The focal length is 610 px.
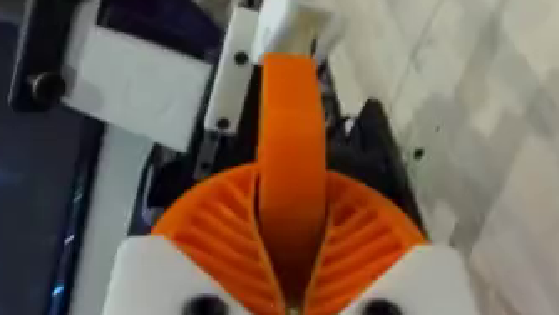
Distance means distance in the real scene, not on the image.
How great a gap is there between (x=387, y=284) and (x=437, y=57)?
1.290 feet

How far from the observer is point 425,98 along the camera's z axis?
0.514 metres

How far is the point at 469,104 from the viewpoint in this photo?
17.75 inches

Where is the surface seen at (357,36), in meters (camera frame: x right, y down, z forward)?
(0.087, -0.136, 0.685)

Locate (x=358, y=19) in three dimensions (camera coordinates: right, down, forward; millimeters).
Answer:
(90, -156, 689)

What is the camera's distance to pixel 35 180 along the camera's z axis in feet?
8.459

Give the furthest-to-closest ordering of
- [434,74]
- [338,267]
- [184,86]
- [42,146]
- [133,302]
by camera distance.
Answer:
[42,146] → [434,74] → [184,86] → [338,267] → [133,302]

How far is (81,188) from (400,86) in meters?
2.179

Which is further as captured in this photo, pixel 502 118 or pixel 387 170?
pixel 387 170

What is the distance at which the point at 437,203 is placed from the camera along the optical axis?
467 mm

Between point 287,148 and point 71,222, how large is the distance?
2425 mm

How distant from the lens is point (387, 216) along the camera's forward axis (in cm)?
17.0

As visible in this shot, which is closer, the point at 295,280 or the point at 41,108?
the point at 295,280

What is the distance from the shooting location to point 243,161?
377mm

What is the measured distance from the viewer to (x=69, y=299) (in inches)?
90.66

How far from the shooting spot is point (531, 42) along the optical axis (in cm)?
39.8

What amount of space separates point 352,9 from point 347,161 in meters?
0.263

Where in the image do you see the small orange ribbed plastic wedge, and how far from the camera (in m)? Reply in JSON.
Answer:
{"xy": [292, 161], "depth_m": 0.172}
